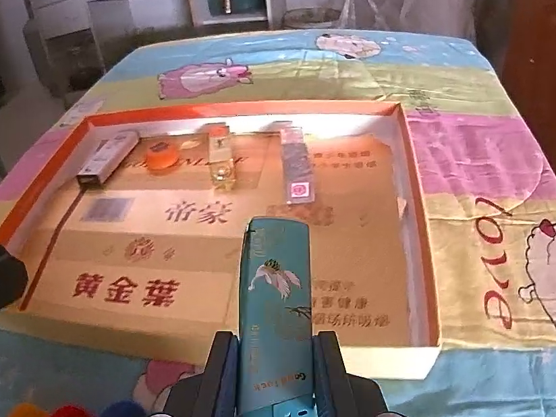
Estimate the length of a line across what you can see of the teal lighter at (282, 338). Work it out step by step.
Actual size ≈ 2.1 cm
Edges: (239, 337), (311, 339)
Apparent size = sqrt((311 - 239)^2 + (339 - 337)^2) = 72 px
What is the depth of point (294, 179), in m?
0.28
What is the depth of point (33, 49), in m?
1.85
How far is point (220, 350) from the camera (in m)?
0.11
